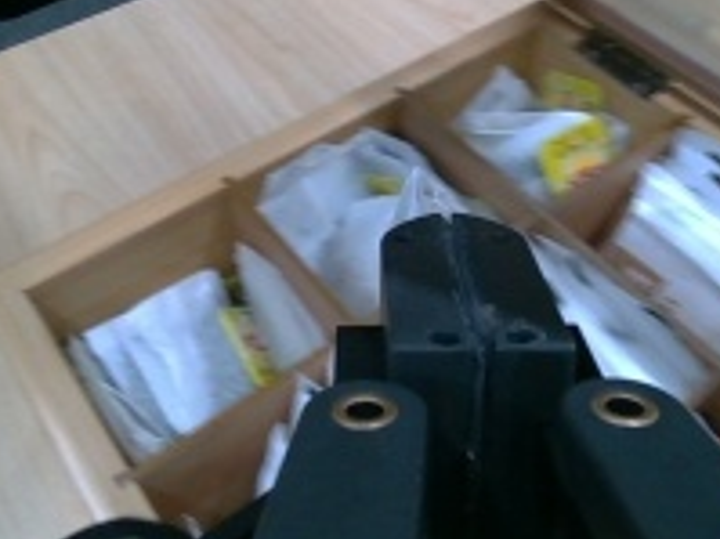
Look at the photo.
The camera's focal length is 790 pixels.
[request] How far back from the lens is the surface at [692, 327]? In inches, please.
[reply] From the lens, the surface at [692, 327] is about 8.9 inches away.
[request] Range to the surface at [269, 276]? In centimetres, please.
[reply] From the viewpoint of this photo, the surface at [269, 276] is 24.6 centimetres away.
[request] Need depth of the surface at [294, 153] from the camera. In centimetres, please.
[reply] The surface at [294, 153] sits 25.6 centimetres from the camera.
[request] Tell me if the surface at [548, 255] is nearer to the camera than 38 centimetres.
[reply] Yes.
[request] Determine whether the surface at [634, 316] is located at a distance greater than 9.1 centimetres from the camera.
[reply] Yes.
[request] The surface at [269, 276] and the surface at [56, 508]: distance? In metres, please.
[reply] The surface at [269, 276] and the surface at [56, 508] sit about 0.106 metres from each other.
